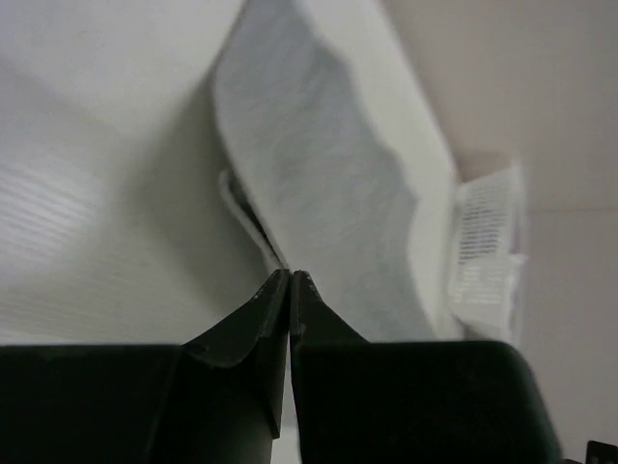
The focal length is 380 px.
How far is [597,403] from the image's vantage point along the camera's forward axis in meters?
0.689

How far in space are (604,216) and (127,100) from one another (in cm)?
95.4

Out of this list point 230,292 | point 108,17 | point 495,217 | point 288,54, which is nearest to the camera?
point 108,17

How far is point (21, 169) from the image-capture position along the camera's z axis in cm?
17.3

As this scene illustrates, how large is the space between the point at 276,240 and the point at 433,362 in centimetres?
27.0

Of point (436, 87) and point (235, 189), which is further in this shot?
point (436, 87)

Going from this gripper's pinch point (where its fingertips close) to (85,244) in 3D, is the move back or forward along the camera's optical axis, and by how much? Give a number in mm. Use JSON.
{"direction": "forward", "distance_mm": 45}

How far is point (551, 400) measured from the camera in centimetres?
72.8

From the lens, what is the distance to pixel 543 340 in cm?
77.6

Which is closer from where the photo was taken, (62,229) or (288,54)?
(62,229)

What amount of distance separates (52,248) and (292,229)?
0.600 ft

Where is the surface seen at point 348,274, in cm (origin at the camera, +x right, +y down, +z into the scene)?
(4.9, 3.9, 40.2)

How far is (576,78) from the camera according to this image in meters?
0.528

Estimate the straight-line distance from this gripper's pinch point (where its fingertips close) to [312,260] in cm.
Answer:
19.9

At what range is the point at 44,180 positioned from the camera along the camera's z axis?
0.180 meters

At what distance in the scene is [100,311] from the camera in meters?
0.201

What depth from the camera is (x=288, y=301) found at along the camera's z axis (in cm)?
11.4

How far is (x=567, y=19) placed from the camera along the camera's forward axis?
0.457 m

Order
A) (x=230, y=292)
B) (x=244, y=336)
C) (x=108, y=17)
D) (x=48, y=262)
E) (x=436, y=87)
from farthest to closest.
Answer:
(x=436, y=87)
(x=230, y=292)
(x=108, y=17)
(x=48, y=262)
(x=244, y=336)

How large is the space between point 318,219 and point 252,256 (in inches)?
3.62

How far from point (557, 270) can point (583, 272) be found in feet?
0.151

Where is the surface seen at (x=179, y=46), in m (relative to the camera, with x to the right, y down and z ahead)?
(-0.079, -0.122, 0.240)

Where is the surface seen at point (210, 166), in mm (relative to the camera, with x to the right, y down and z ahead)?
(-64, -49, 260)

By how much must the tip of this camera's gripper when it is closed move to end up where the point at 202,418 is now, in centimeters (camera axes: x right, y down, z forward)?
(-0.6, 0.3, -10.8)

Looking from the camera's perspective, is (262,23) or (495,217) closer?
(262,23)

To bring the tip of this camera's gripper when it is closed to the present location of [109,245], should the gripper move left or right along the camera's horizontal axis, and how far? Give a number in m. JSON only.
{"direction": "left", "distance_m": 0.101}

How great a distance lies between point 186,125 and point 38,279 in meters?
0.126
